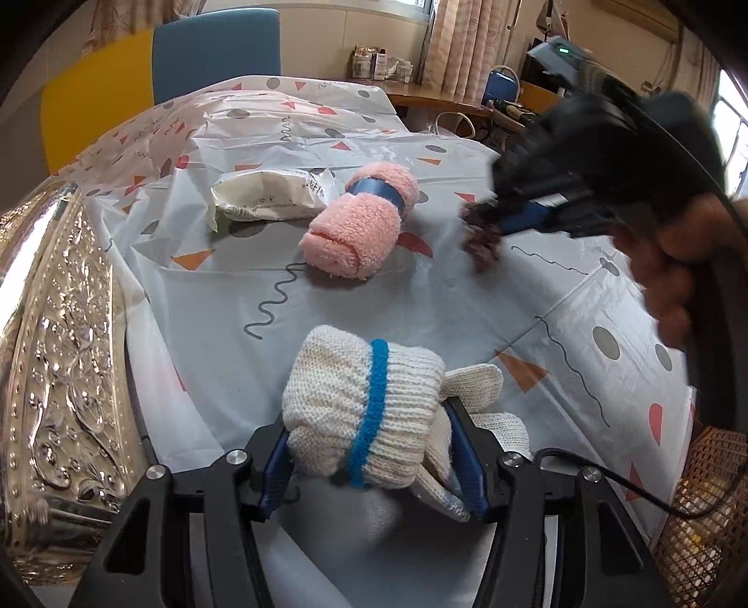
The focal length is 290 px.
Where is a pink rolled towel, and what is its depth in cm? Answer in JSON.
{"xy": [360, 234], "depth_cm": 15.3}
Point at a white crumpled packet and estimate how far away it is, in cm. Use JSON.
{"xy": [267, 194], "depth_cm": 18.4}
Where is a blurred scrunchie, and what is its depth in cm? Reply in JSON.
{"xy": [482, 234], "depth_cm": 19.6}
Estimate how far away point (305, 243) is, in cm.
15.4
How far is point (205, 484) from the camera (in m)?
0.060
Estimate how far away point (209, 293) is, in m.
0.158
